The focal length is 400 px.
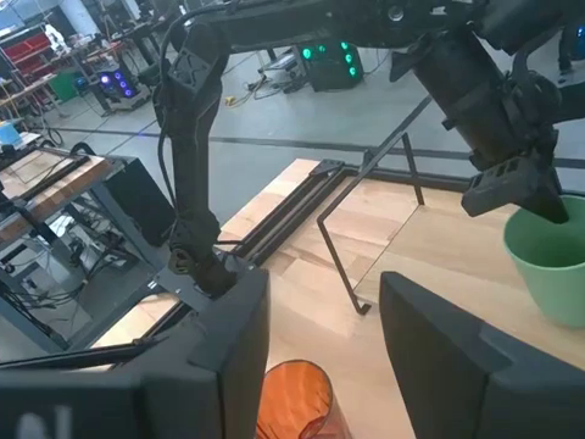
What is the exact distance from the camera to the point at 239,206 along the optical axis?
274.9 cm

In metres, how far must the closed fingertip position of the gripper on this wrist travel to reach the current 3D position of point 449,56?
0.302

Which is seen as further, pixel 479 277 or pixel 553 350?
pixel 479 277

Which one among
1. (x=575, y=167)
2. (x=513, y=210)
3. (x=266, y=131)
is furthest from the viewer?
(x=266, y=131)

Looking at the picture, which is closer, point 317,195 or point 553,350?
point 553,350

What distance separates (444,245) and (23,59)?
5295mm

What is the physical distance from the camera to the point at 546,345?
0.399 metres

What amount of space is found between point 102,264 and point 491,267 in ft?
8.364

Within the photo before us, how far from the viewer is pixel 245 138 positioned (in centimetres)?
370.5

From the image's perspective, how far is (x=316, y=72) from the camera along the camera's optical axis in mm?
3993

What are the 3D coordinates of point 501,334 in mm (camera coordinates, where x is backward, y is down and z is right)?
(-68, 20, 36)

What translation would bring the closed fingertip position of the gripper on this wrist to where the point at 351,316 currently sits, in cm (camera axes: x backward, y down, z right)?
(-46.9, 12.3, 7.5)

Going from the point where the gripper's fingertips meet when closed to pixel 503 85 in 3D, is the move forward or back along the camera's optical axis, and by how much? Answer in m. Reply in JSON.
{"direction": "forward", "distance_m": 0.231}

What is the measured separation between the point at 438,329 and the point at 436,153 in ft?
8.069

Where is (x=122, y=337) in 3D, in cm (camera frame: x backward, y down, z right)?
(-73.0, 21.7, -31.4)

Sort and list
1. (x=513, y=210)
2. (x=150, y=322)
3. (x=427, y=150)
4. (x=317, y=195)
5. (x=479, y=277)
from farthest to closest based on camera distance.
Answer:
(x=427, y=150)
(x=317, y=195)
(x=150, y=322)
(x=513, y=210)
(x=479, y=277)

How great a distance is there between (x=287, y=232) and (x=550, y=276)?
1.647ft

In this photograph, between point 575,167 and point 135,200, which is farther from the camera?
point 135,200

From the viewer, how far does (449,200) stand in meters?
0.688

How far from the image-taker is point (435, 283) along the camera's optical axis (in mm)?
513

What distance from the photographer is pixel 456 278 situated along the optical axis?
0.508m

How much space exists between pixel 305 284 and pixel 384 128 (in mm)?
2385

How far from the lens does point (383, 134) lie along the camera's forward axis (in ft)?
9.112

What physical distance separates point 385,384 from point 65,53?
5.383 m

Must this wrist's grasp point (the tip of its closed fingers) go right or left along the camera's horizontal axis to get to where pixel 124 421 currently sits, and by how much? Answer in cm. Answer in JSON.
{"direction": "left", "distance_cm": 2.6}

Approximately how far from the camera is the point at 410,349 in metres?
0.084

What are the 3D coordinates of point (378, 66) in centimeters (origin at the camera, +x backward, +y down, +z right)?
(-387.8, -150.3, 84.4)
